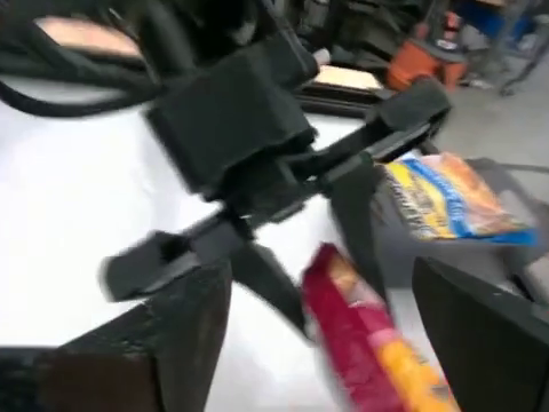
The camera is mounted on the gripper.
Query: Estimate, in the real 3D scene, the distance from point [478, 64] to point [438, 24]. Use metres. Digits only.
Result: 0.98
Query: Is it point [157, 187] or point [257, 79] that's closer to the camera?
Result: point [257, 79]
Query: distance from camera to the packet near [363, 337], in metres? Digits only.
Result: 0.13
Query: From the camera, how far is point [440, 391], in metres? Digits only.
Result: 0.11
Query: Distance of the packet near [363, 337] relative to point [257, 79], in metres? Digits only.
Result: 0.10
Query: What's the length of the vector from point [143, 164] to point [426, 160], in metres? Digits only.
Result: 0.30
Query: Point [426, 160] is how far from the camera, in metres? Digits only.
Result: 0.38
